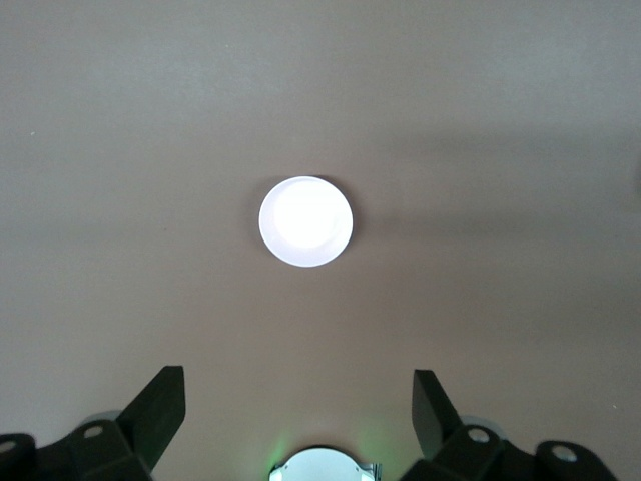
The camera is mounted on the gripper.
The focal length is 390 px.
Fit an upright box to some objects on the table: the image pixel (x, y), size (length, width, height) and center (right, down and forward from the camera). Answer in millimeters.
white dome-shaped device: [304, 220]; [119, 114, 31]; [-18, -27, 523] mm

